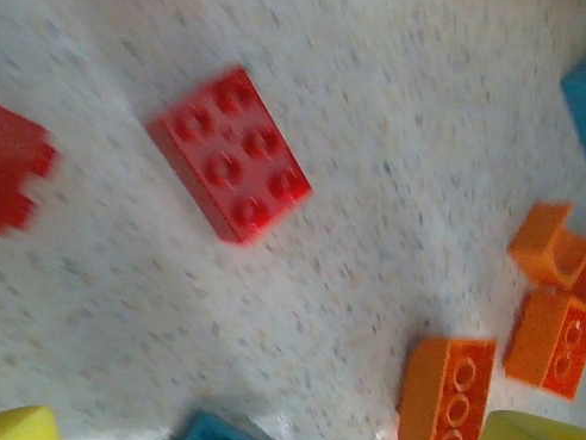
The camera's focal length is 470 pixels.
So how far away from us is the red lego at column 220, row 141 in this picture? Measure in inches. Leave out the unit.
5.5

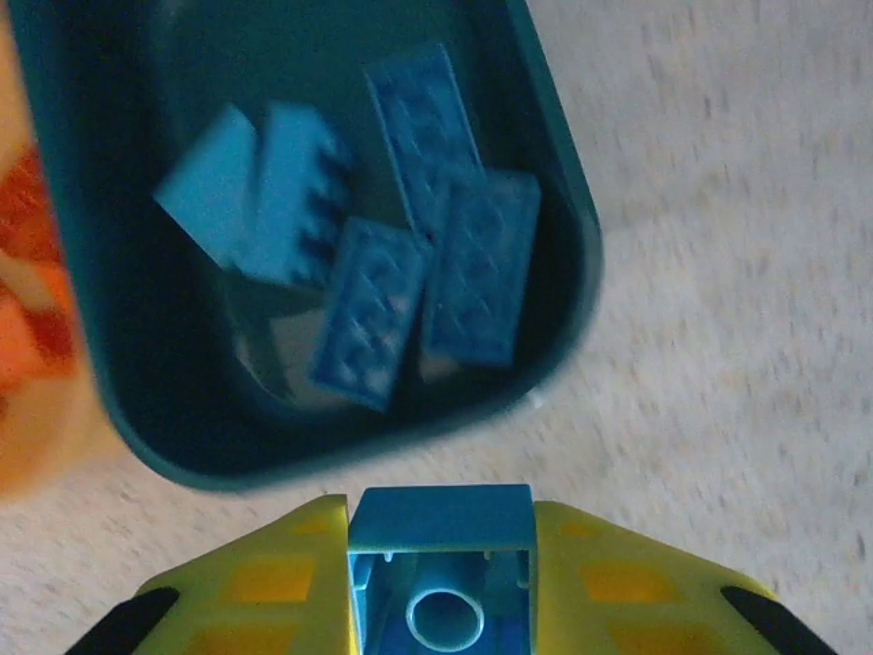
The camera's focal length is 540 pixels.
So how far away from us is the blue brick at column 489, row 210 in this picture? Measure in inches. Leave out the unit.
7.0

